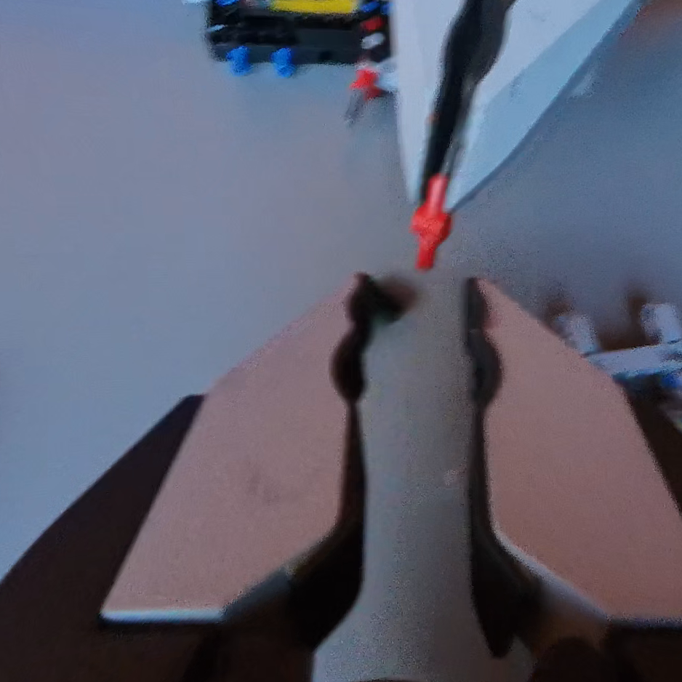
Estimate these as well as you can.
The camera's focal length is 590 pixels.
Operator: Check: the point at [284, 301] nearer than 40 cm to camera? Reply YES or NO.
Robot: YES
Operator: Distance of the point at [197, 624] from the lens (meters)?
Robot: 0.066 m
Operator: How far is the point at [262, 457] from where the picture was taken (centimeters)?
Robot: 8.5 cm
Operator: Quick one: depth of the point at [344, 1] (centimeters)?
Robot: 22.8 cm
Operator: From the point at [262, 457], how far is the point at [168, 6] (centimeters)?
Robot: 21.7 cm
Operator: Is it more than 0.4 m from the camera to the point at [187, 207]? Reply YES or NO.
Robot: NO
